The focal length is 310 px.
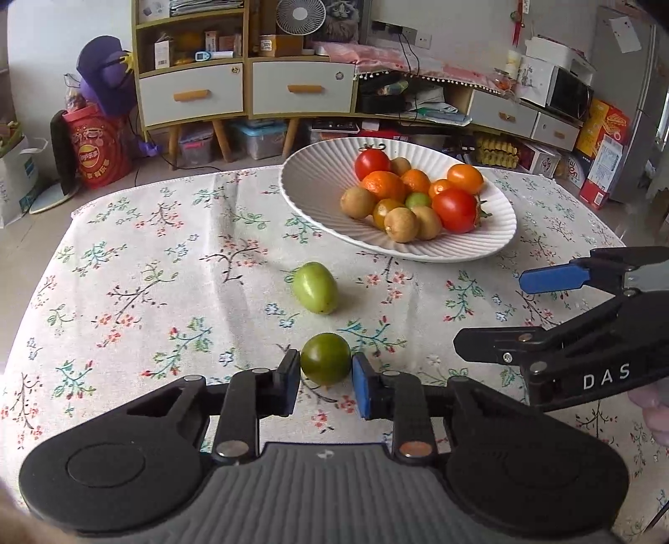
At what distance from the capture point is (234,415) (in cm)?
7.5

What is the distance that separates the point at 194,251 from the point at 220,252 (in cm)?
2.5

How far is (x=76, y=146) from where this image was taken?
0.81 metres

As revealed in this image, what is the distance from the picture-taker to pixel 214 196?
284mm

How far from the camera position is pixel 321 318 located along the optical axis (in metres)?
0.20

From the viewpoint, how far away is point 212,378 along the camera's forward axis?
0.533 ft

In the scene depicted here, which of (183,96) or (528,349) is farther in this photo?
(183,96)

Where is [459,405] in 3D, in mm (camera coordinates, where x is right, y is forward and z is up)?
(39, 80, -34)

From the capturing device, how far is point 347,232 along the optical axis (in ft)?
0.69

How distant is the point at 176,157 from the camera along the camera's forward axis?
3.305ft

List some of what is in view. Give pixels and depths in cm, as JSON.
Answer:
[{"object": "round dark-green tomato", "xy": [325, 359], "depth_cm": 14.7}, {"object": "oval pale-green tomato", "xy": [315, 288], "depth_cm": 18.9}, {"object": "white ribbed ceramic plate", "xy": [310, 184], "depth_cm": 26.0}]

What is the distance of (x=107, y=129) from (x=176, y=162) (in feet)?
1.07

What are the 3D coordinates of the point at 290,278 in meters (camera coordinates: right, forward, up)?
(-0.024, 0.218, 0.006)

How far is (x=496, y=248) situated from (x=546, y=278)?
4.3 centimetres

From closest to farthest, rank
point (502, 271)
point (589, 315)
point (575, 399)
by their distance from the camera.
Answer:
1. point (575, 399)
2. point (589, 315)
3. point (502, 271)

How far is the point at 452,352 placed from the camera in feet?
0.61

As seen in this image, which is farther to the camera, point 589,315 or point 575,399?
point 589,315

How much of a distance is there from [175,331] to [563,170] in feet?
7.19
